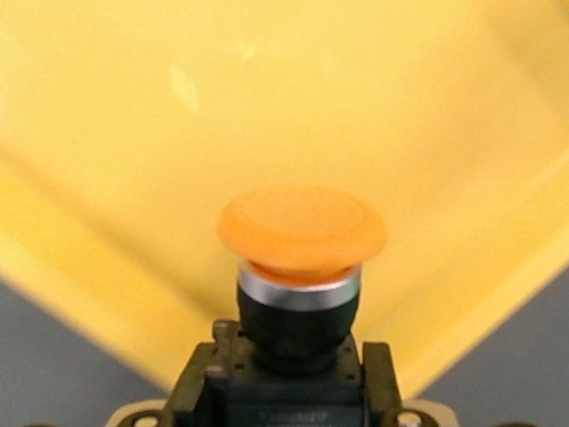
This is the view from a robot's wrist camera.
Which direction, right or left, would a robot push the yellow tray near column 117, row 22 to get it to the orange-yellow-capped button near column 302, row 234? right
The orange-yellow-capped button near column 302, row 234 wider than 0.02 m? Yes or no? Yes
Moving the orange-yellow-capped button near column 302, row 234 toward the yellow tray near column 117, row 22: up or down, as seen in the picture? up
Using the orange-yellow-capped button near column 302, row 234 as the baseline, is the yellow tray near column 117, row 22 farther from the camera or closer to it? farther
